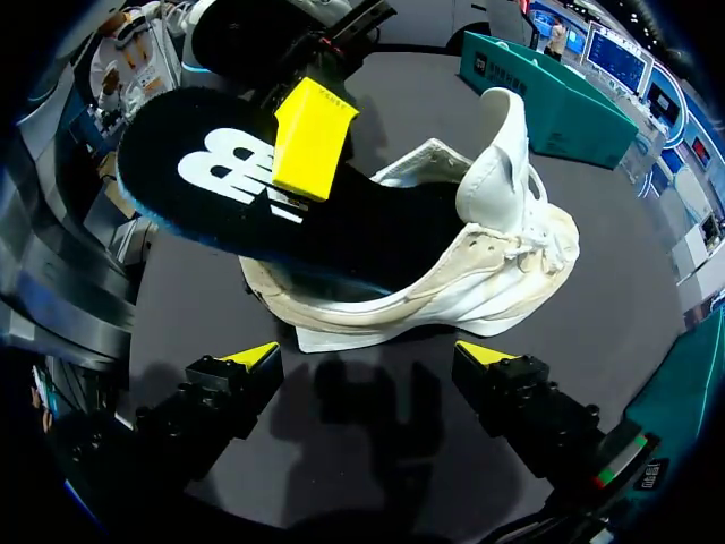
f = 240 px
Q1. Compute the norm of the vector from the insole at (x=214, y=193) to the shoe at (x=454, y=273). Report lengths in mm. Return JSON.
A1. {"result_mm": 102}

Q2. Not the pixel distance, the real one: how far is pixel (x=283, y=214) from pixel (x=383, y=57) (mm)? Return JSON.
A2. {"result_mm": 794}

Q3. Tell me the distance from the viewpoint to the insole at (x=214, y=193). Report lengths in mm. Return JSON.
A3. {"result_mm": 55}

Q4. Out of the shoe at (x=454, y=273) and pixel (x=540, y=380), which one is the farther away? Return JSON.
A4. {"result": "shoe at (x=454, y=273)"}

